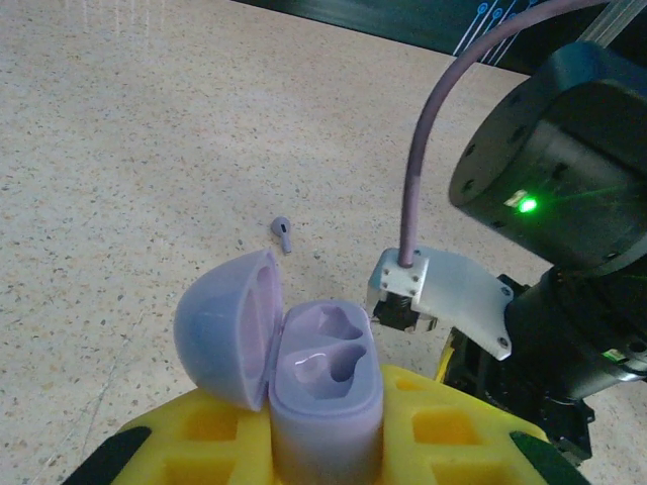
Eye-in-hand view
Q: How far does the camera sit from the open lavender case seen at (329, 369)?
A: I'd estimate 7.7 centimetres.
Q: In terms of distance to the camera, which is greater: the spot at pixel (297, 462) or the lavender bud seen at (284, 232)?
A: The lavender bud seen at (284, 232) is farther.
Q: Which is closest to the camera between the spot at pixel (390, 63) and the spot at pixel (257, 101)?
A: Closer: the spot at pixel (257, 101)
